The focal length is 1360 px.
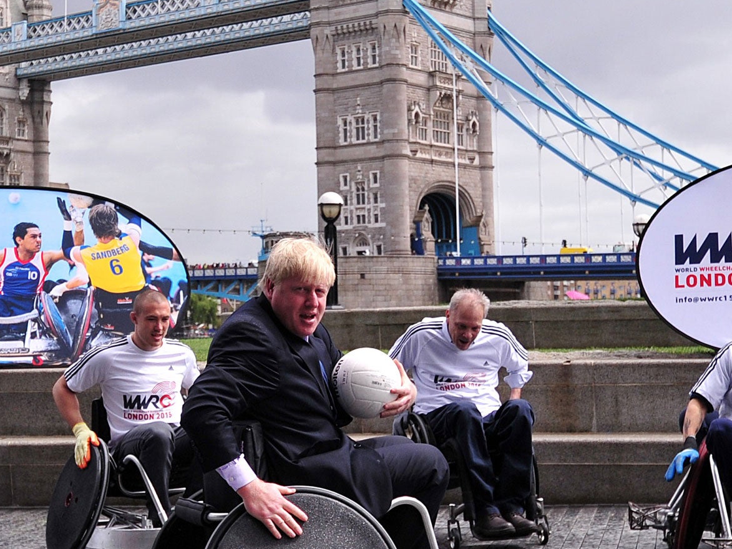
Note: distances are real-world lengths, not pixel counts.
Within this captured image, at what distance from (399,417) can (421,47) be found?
5807cm

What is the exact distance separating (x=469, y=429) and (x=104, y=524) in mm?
1741

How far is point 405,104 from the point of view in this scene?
61983 mm

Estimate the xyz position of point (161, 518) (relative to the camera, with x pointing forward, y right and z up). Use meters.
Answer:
(5.75, -0.87, -1.04)

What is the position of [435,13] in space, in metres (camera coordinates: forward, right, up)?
(64.24, 3.29, 12.33)

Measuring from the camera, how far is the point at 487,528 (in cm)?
631

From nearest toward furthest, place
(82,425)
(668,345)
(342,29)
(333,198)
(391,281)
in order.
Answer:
(82,425) < (668,345) < (333,198) < (391,281) < (342,29)

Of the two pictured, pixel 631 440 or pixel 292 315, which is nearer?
pixel 292 315

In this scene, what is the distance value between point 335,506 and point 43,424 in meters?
5.02

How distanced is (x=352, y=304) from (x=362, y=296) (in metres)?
0.67

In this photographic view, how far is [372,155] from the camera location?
6278 cm

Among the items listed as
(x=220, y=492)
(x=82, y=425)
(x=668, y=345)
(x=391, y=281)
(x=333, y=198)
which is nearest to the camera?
(x=220, y=492)

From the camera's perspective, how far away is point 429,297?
180 ft

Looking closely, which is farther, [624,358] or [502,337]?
[624,358]

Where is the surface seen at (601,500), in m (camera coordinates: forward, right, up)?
(7.58, 1.29, -1.24)

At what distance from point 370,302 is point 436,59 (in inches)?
647

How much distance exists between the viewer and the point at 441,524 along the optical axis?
707 centimetres

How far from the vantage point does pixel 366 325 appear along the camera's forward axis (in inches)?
522

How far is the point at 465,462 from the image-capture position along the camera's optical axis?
6.41 m

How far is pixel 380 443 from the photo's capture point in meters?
3.91

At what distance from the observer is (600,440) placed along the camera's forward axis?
7.62m

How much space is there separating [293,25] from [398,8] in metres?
5.30

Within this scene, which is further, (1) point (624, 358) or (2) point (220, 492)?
(1) point (624, 358)
